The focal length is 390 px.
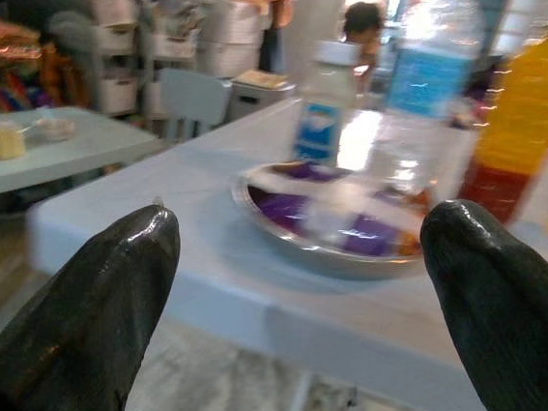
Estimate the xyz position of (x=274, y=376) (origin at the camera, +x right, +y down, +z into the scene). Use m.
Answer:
(0.002, 0.475, 1.087)

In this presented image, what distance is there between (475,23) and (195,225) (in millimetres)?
265

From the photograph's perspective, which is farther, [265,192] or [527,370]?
[265,192]

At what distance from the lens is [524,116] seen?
1.111 ft

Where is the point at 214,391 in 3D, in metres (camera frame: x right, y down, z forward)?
(-0.156, 0.481, 1.012)

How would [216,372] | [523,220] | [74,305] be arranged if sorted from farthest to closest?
[216,372], [523,220], [74,305]

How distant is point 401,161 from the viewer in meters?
0.356

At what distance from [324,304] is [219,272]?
67 millimetres

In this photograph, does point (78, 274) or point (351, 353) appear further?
point (351, 353)

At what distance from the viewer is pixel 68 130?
1212mm

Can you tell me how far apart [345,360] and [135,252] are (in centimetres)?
17.8

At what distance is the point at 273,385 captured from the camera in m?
1.060

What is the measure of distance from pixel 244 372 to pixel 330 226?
0.941 metres

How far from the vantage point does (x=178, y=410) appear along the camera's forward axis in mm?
949

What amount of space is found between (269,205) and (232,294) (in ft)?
0.241

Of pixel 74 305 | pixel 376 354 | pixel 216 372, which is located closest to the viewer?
pixel 74 305

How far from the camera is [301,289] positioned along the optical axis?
0.796 ft

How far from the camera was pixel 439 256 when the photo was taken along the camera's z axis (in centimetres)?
9.2

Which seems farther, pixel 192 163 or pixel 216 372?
pixel 216 372

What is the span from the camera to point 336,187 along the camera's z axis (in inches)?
11.72

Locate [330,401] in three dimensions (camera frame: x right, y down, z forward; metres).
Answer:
(0.147, 0.519, 1.037)

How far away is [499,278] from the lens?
7.1 centimetres

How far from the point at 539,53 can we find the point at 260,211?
269 mm
